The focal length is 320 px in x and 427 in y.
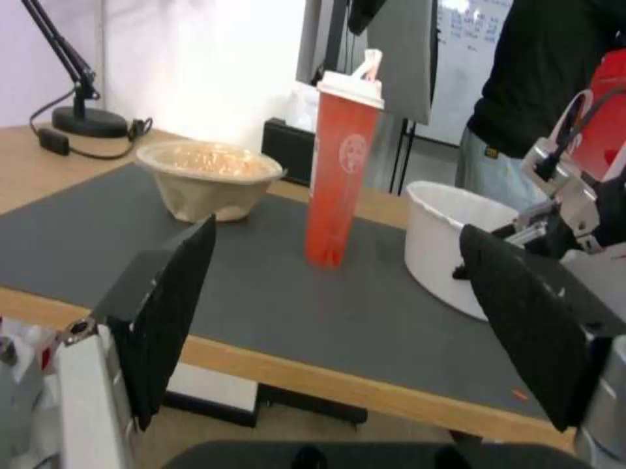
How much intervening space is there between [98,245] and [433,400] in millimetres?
382

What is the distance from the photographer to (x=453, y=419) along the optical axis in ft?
0.974

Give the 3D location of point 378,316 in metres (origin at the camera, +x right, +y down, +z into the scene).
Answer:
(0.079, 0.074, 0.379)

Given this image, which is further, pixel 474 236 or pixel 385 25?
pixel 385 25

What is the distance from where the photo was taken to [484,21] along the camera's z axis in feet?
9.107

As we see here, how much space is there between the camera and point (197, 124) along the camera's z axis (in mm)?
916

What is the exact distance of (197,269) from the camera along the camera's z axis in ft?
0.361

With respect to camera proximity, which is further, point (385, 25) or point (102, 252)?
point (385, 25)

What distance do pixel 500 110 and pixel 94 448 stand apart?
1522mm

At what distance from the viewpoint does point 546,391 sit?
0.276ft

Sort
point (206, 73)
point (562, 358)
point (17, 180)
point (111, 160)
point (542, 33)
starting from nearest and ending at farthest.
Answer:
point (562, 358)
point (17, 180)
point (111, 160)
point (206, 73)
point (542, 33)

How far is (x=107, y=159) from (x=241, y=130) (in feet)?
1.258

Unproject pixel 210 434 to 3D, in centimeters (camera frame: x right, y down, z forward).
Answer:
(-36.4, 54.1, 113.8)

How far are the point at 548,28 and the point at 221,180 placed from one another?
1322 mm

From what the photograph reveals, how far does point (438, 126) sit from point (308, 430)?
2.548m

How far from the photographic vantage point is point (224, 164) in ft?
1.798

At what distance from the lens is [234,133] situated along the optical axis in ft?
3.016

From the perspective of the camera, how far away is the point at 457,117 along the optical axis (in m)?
2.996

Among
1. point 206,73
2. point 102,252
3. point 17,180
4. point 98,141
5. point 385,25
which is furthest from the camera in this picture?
point 385,25

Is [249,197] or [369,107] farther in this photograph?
[249,197]

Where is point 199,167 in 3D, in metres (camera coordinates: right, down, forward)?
(-0.185, -0.084, 0.524)

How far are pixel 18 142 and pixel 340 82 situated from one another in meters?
0.598

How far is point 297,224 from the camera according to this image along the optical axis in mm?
556
